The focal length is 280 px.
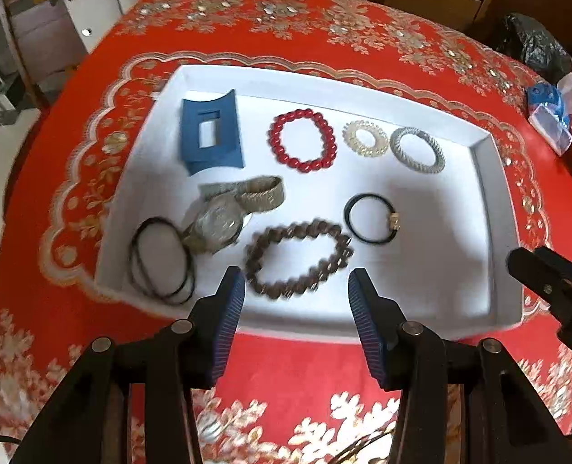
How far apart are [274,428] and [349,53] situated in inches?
15.68

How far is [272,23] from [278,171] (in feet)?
0.80

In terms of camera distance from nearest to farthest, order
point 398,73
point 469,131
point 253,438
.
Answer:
point 253,438 < point 469,131 < point 398,73

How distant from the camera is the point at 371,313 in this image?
8.9cm

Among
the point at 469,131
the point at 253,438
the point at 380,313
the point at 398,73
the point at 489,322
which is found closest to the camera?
the point at 380,313

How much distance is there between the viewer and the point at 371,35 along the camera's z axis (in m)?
0.32

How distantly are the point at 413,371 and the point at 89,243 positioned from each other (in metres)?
0.23

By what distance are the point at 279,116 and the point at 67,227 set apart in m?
0.22

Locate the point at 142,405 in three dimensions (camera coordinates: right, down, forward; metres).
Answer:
(-0.107, 0.131, 0.158)

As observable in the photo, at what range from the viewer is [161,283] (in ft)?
0.61

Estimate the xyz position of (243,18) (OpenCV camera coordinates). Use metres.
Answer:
(-0.063, -0.295, 0.300)

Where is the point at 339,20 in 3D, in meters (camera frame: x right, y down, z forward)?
(0.078, -0.314, 0.323)

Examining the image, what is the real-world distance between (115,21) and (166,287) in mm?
724

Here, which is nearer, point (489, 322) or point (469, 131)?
point (489, 322)

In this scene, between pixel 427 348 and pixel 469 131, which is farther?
pixel 469 131

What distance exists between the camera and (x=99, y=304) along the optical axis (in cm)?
17.6

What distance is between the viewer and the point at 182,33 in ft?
0.92

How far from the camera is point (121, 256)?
17.8 cm

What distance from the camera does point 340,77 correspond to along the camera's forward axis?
10.84 inches

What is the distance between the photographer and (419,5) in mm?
555

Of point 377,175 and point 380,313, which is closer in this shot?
point 380,313

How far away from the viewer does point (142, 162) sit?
194 millimetres
